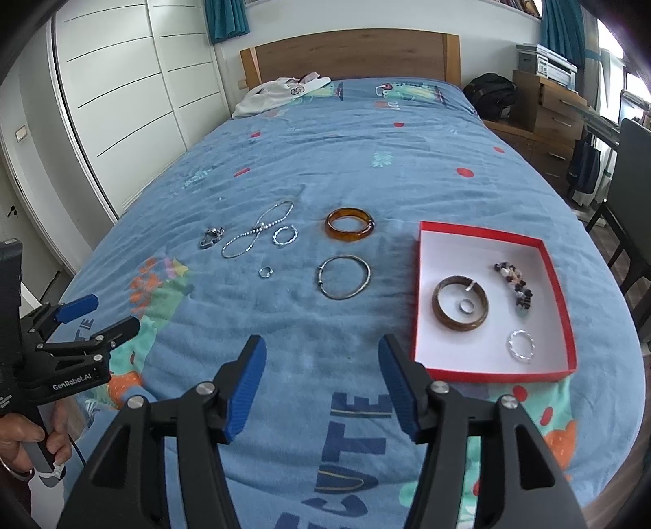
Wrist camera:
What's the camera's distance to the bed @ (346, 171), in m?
0.510 m
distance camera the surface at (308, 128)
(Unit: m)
0.776 m
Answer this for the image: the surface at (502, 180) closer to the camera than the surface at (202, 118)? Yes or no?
yes
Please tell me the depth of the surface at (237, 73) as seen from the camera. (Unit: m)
1.442 m
